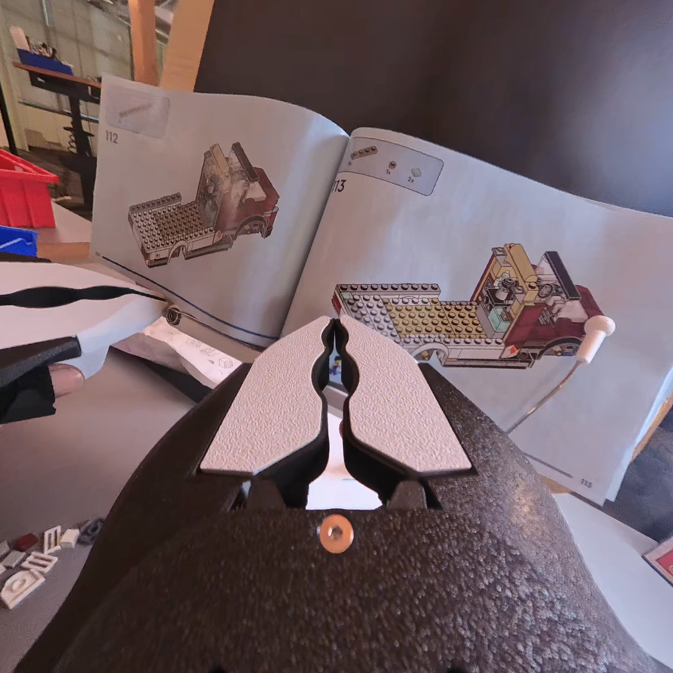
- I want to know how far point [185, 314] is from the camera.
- 7.1 inches
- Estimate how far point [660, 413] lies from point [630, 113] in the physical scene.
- 5.3 inches
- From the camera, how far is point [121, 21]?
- 162.6 inches
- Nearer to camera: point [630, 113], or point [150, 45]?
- point [630, 113]
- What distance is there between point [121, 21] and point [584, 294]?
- 272.1 inches
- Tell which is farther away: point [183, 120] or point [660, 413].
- point [183, 120]
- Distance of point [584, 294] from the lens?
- 5.2 inches
